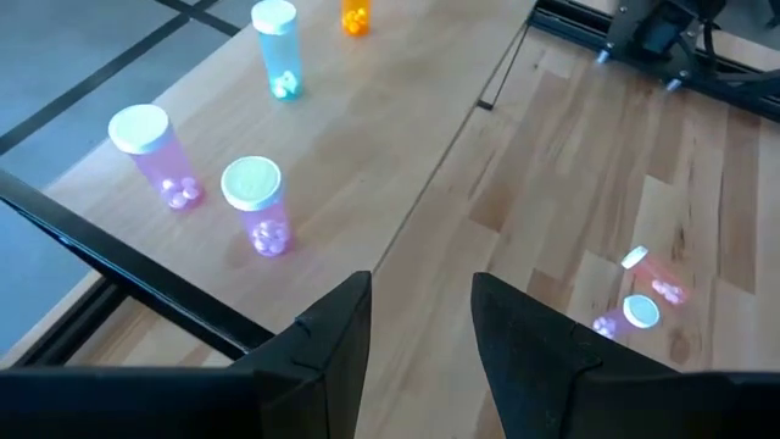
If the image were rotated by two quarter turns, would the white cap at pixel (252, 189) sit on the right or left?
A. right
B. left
A. right
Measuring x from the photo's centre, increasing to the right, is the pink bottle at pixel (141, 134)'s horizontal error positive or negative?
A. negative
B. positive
A. negative
